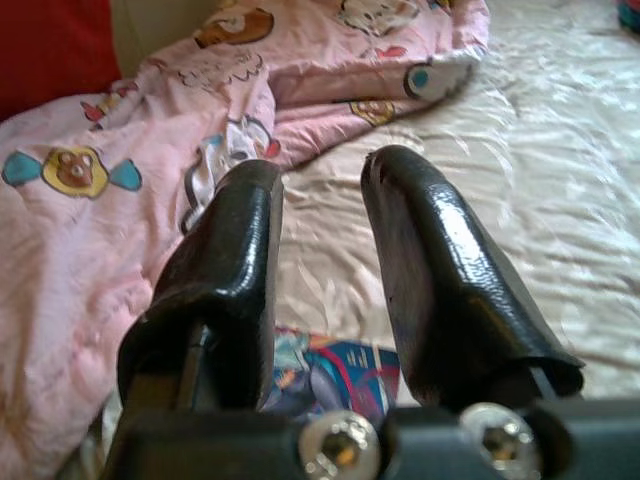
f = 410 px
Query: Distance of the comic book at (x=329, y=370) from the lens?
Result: 359 millimetres
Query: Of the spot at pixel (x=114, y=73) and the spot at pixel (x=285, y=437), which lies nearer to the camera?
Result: the spot at pixel (x=285, y=437)
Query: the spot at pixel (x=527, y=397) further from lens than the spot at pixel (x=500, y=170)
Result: no
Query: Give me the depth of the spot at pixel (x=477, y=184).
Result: 549 millimetres
